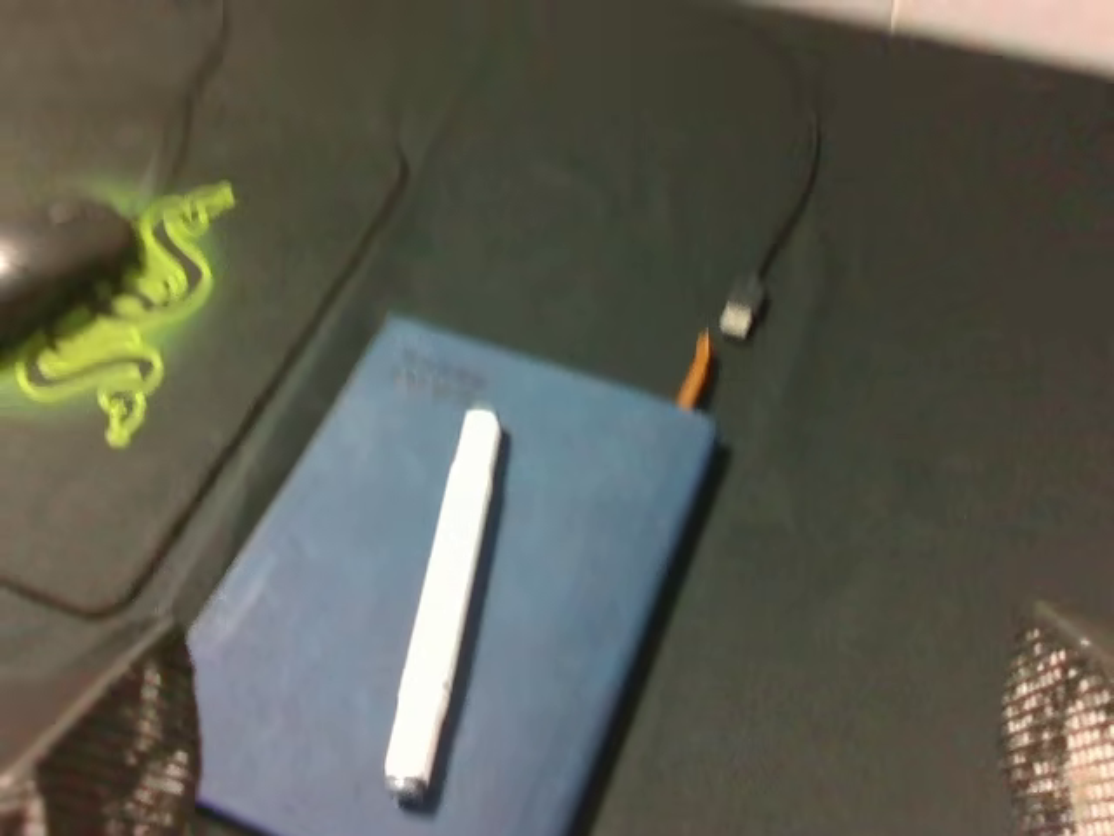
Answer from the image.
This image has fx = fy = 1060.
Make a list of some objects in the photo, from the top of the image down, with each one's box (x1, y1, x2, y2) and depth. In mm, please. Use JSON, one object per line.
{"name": "black mouse pad", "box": [0, 0, 402, 615], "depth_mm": 482}
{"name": "black USB cable", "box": [719, 23, 823, 341], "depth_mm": 486}
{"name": "black computer mouse", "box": [0, 199, 138, 345], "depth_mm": 506}
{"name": "blue notebook", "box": [190, 319, 715, 836], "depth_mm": 395}
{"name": "white marker", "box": [385, 408, 501, 805], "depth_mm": 370}

